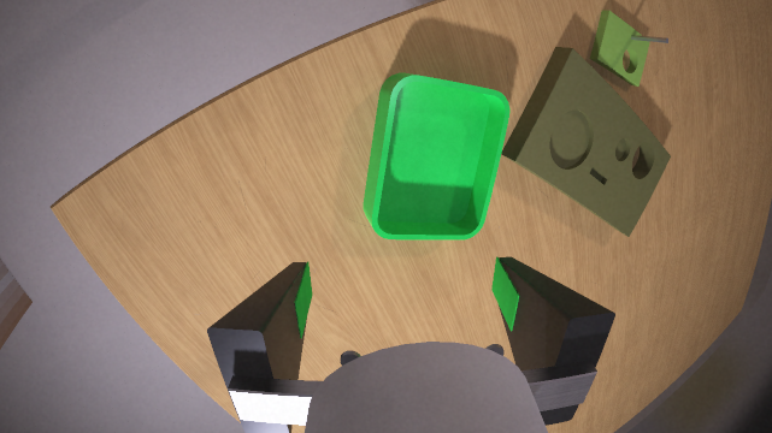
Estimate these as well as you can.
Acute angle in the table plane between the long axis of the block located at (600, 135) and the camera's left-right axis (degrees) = 29°
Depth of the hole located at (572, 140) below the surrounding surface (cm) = 0.5 cm
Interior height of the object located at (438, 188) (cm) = 2.2 cm
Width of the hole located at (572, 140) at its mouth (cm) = 5.2 cm
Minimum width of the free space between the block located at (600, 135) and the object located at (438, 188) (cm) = 1.8 cm
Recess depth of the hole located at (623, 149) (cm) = 0.6 cm
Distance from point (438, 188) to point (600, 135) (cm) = 15.6 cm
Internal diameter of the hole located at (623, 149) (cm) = 2.3 cm
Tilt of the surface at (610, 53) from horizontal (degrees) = 0°
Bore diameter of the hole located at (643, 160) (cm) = 4.1 cm
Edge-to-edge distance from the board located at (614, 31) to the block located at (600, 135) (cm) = 1.5 cm
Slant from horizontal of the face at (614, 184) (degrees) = 0°
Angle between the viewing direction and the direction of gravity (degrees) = 29°
